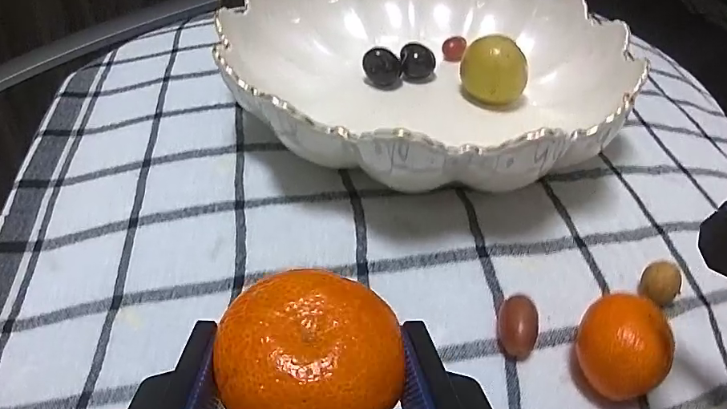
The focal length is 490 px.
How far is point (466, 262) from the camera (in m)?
0.236
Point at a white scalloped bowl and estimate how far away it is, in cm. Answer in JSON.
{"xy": [289, 54], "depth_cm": 35.8}
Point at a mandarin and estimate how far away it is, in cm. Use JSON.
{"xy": [307, 351], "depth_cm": 9.7}
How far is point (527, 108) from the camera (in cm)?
31.8
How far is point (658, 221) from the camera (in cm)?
24.1
